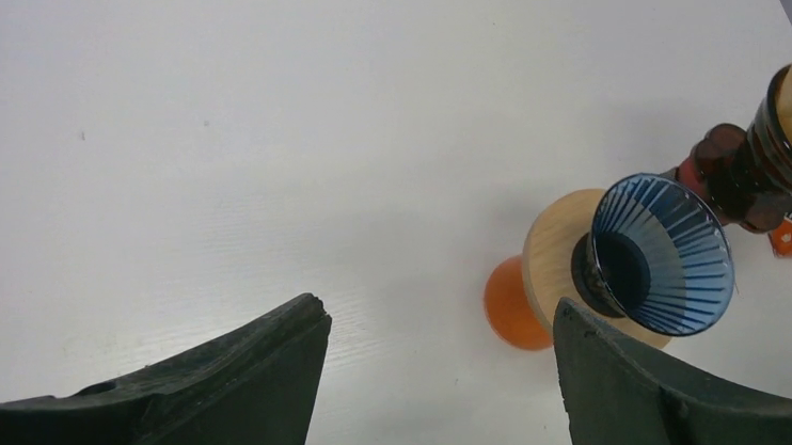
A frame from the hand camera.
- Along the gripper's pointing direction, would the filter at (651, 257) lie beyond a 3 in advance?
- Yep.
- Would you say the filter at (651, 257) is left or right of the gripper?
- Right.
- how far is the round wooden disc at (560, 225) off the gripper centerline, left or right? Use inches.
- Right 2.9 in.
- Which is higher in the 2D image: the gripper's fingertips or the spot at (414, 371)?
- The gripper's fingertips.
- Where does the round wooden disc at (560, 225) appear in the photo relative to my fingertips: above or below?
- Above.
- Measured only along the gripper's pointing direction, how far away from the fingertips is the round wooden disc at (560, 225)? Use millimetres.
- Approx. 124 mm.
